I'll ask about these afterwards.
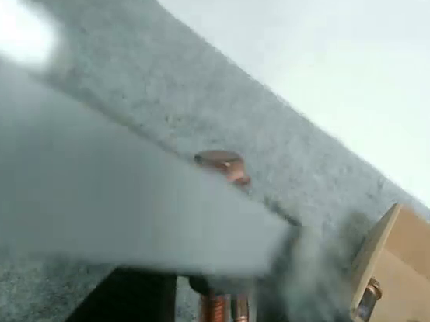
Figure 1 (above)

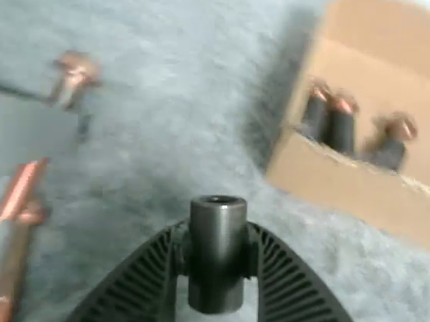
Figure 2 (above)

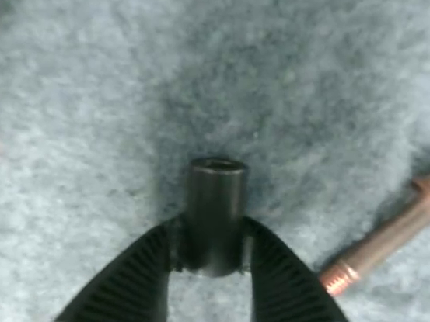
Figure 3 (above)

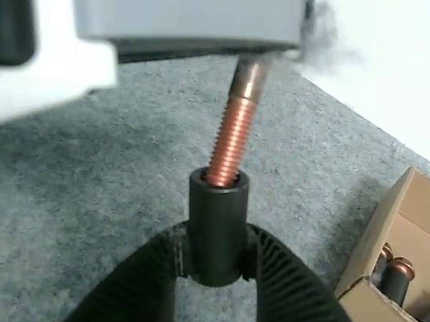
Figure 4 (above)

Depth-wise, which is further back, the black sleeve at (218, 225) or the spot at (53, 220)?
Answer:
The spot at (53, 220)
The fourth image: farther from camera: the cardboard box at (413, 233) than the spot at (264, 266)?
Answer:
Yes
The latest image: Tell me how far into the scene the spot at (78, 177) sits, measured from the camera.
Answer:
About 250 mm
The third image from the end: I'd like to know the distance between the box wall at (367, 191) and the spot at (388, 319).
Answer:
About 63 mm
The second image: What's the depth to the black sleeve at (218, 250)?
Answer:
About 104 mm
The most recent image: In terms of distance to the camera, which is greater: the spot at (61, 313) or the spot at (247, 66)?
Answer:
The spot at (61, 313)
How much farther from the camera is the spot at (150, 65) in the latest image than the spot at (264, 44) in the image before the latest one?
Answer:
296 mm
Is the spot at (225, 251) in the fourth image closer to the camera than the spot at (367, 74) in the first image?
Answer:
Yes
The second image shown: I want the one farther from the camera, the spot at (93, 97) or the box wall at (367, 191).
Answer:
The spot at (93, 97)
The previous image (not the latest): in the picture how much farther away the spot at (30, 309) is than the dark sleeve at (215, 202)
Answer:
About 25 mm
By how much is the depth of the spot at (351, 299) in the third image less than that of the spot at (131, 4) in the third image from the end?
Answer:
149 mm
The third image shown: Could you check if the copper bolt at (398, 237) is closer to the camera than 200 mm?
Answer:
Yes
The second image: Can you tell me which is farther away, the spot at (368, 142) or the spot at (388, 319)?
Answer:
The spot at (368, 142)
